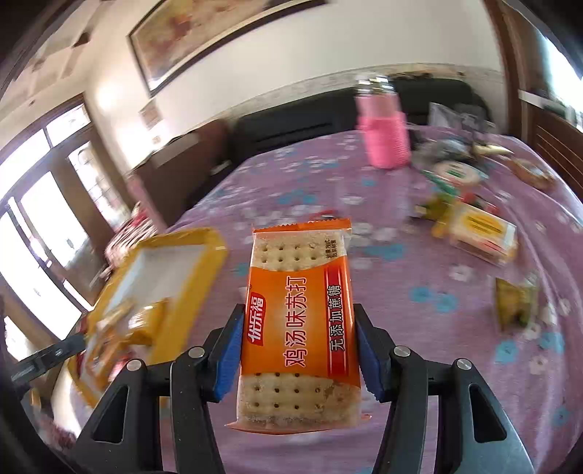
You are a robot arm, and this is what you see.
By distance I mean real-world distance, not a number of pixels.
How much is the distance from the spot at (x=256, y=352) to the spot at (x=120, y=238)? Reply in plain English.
They're about 2677 mm apart.

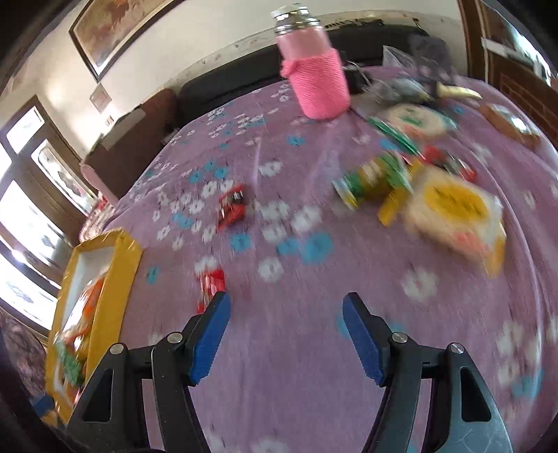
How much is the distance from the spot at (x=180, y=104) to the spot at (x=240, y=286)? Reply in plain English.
They're about 1677 mm apart.

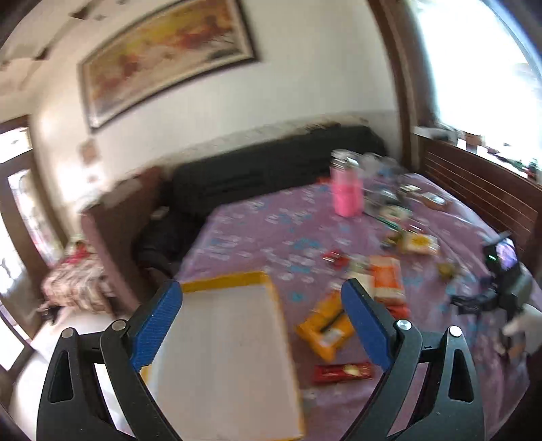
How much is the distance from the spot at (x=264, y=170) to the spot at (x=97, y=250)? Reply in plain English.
They're about 1353 mm apart.

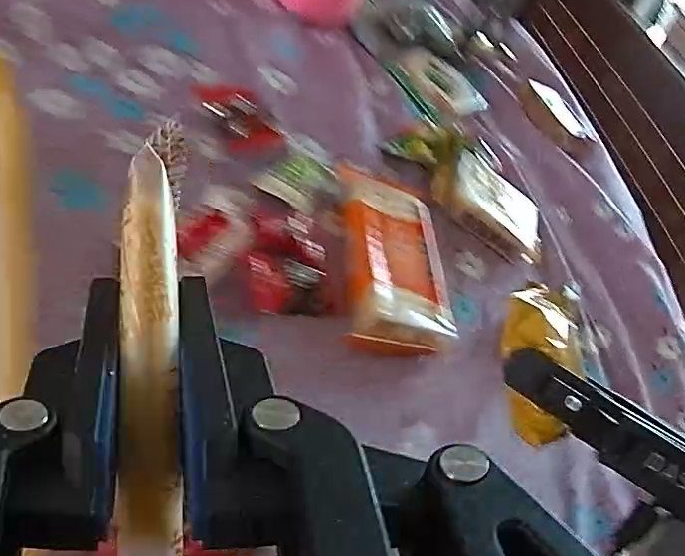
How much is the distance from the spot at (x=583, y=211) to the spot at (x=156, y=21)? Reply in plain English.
They're about 420 mm apart.

